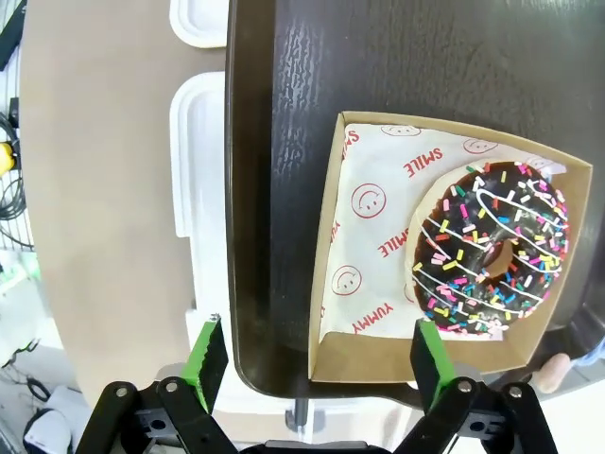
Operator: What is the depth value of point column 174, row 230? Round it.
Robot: 0.40 m.
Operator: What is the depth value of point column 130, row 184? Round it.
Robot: 0.37 m.
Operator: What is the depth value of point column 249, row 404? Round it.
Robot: 0.47 m.
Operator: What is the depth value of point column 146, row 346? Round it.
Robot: 0.45 m.
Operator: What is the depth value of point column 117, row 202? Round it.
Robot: 0.38 m.
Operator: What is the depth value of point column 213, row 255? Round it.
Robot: 0.41 m.
